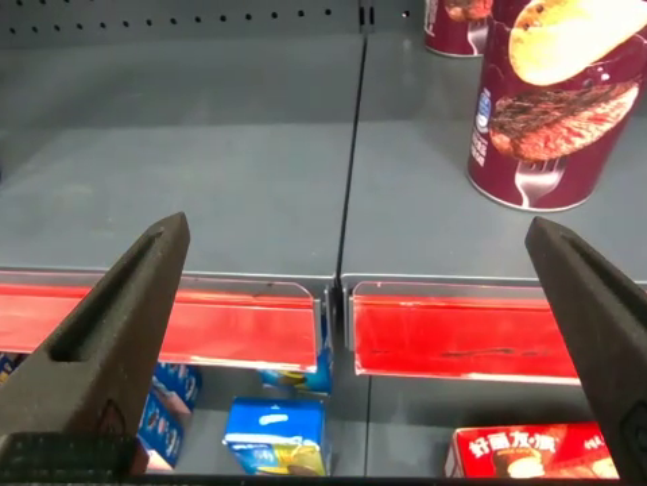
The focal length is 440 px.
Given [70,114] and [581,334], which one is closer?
[581,334]

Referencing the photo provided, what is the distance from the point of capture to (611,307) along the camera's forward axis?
88mm

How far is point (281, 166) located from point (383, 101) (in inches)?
3.69

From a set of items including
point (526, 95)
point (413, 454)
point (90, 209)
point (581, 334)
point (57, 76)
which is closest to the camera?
point (581, 334)

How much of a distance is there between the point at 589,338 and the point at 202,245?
0.184 metres

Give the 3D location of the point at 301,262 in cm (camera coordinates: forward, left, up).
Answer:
(21.5, 1.1, -1.0)

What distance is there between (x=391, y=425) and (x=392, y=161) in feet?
1.335

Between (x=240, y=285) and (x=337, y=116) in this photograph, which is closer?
(x=240, y=285)

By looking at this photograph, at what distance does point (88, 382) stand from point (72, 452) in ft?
0.043

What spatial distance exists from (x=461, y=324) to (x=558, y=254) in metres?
0.094

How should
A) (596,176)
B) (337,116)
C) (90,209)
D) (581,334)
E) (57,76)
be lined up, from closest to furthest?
(581,334) → (596,176) → (90,209) → (337,116) → (57,76)

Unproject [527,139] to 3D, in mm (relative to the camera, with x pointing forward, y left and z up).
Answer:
(196, -92, 47)

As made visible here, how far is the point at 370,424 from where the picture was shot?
558 millimetres

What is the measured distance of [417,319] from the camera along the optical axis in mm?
196

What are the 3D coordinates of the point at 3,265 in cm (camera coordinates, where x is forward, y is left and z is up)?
(23.6, 17.1, -1.2)

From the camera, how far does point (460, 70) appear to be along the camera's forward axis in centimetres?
32.7

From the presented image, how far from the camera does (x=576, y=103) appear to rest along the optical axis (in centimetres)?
17.7

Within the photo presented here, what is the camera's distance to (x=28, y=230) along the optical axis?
0.253 m

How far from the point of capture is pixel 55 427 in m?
0.062

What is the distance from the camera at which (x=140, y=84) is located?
1.184 ft

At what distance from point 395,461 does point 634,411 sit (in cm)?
50.5

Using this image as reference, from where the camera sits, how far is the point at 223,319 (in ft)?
0.699
